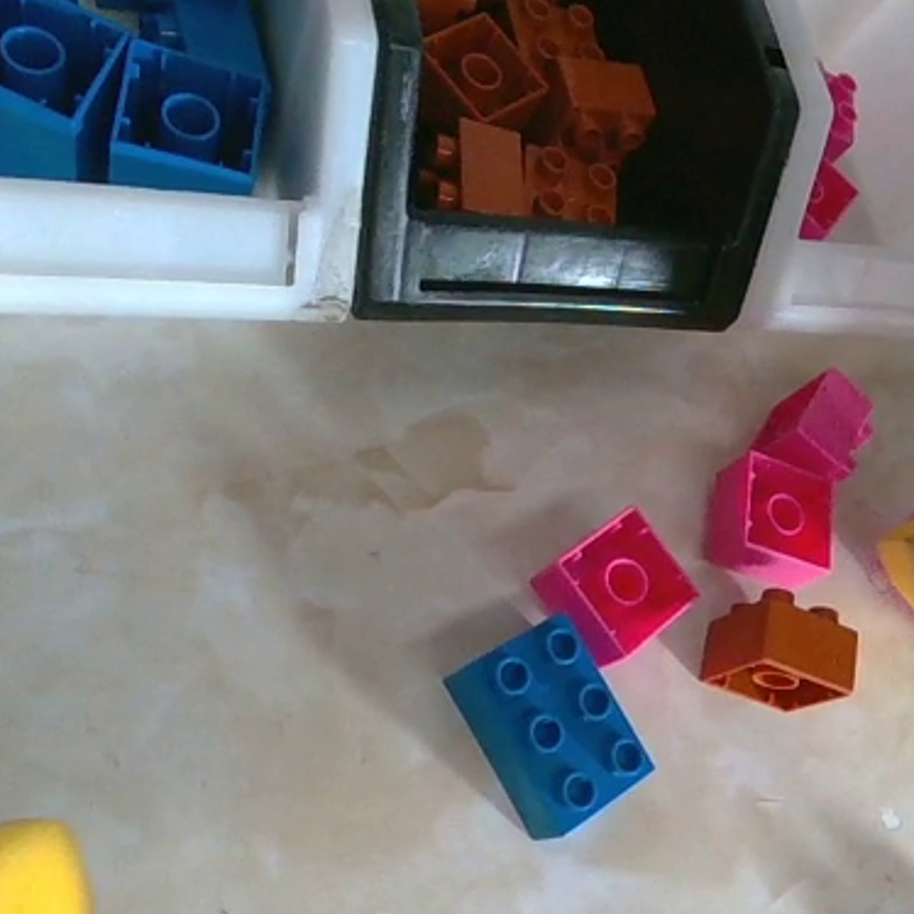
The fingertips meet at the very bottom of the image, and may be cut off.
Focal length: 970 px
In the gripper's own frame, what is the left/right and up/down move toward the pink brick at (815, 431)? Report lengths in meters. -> Right 0.076 m, down 0.031 m
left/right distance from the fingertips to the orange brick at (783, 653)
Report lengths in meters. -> Right 0.059 m
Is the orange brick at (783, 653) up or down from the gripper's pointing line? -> Down
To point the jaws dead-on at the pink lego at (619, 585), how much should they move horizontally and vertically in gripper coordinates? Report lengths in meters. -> Right 0.014 m, down 0.056 m
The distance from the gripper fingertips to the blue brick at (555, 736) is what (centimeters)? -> ~14.3 cm
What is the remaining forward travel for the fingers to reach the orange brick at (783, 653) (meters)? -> ~0.151 m
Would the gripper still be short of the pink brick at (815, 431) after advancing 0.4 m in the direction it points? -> No
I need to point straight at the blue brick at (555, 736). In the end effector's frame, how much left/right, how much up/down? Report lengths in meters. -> Left 0.002 m, down 0.078 m
